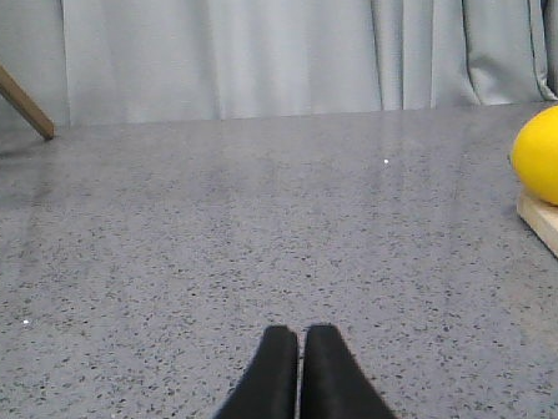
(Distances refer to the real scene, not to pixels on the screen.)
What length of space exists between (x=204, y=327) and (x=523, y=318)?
0.160 meters

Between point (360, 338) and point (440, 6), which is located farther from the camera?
point (440, 6)

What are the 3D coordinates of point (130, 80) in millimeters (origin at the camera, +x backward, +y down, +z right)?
(-734, -153, -175)

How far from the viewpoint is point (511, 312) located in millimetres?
308

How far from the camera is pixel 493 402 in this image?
0.817 feet

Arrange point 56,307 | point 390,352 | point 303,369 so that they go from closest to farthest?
point 303,369 < point 390,352 < point 56,307

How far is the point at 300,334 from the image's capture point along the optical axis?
288 mm

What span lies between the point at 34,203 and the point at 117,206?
0.242 ft

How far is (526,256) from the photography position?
362mm

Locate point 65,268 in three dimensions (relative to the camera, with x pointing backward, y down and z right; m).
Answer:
(-0.392, 0.037, -0.133)

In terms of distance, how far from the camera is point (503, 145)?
57.4 centimetres

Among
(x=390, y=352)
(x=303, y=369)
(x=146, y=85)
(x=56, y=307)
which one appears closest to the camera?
(x=303, y=369)

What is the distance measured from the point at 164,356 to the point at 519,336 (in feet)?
0.552

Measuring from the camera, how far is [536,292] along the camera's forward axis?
12.78 inches

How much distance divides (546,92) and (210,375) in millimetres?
602

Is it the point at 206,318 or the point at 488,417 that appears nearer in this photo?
the point at 488,417

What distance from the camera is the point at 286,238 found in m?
0.411

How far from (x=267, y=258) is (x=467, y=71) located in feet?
1.507

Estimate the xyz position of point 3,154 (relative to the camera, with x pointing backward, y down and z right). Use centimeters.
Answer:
(-65.5, -5.8, -28.7)

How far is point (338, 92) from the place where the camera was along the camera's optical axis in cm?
73.8

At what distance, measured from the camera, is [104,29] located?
27.98 inches

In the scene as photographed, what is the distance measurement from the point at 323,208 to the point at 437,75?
34.2cm

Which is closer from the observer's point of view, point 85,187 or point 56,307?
point 56,307
